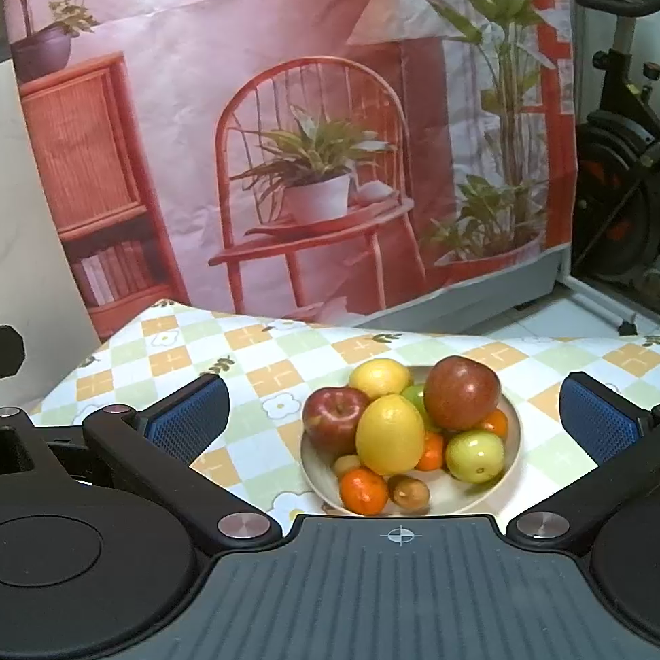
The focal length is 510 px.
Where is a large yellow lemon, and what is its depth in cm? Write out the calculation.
Position in the image: (389, 433)
Edge pixels: (362, 414), (420, 458)
Apparent span = √((420 − 362)² + (458 − 414)²) = 73 px
Actual span ≈ 5.6 cm
Distance from the camera = focal length × actual span ÷ apparent span = 510 × 5.6 ÷ 73 = 39.1 cm
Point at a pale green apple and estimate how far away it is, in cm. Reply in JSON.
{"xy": [474, 456], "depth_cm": 37.4}
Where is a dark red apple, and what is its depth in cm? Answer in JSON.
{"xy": [335, 419], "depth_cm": 40.5}
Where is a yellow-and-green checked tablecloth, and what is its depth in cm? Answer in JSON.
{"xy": [255, 374], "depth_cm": 55.9}
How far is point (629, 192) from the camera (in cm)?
123.4
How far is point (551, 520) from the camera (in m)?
0.057
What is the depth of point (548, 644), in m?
0.037
